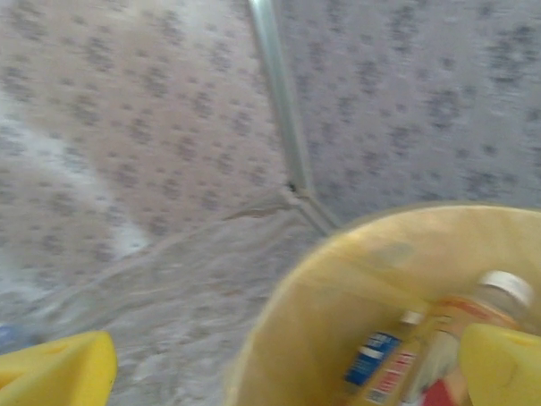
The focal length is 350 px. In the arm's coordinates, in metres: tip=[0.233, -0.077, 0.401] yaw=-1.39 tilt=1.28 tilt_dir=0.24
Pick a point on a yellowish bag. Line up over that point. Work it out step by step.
Yellowish bag: pixel (387, 266)
Going straight down, the gripper lands: below the image
Error right in the image ≈ 0.052 m
Error up in the image ≈ 0.120 m
Image right, in the arm's axes = (cos(yaw), sin(yaw)) = (cos(-1.39), sin(-1.39)) = (0.180, -0.984)
Image up, in the arm's axes = (-sin(yaw), cos(yaw)) = (0.984, 0.180)
Move = error right * image right + error up * image up = 0.052 * (0.180, -0.984) + 0.120 * (0.984, 0.180) = (0.127, -0.030) m
Target = tip + move = (0.233, -0.077) + (0.127, -0.030) = (0.360, -0.107) m
Distance to move = sqrt(0.127^2 + (-0.030)^2) = 0.130 m
Lined up before moving (within 0.02 m)? 0.130 >= 0.02, so no
